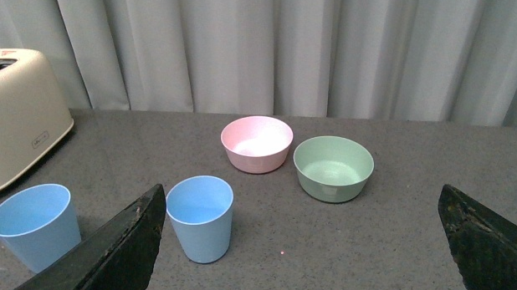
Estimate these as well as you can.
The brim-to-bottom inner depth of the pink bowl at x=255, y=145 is 4.4 cm.
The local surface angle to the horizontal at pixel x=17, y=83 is 83 degrees.
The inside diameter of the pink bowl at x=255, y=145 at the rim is 11.5 cm.
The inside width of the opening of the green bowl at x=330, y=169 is 11.2 cm.
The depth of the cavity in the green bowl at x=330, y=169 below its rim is 4.2 cm.
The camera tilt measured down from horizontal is 35 degrees.
